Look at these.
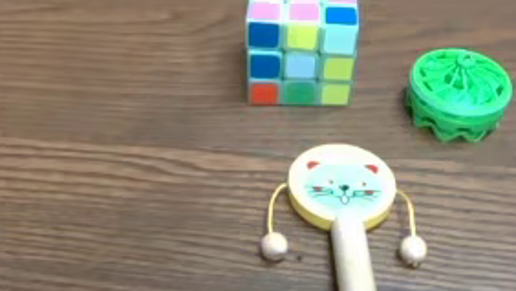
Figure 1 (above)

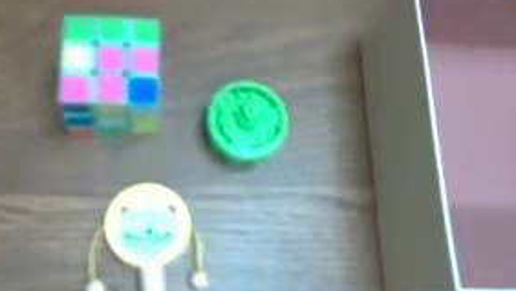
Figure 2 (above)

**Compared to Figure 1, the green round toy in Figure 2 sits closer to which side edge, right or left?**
left

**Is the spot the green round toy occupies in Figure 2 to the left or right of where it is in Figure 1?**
left

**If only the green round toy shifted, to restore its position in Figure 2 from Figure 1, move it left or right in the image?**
left

